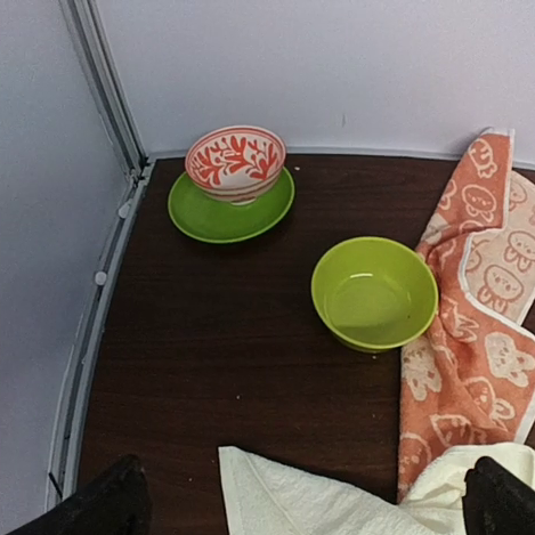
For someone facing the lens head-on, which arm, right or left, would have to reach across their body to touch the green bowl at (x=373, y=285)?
right
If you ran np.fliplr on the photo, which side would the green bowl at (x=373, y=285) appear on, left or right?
left
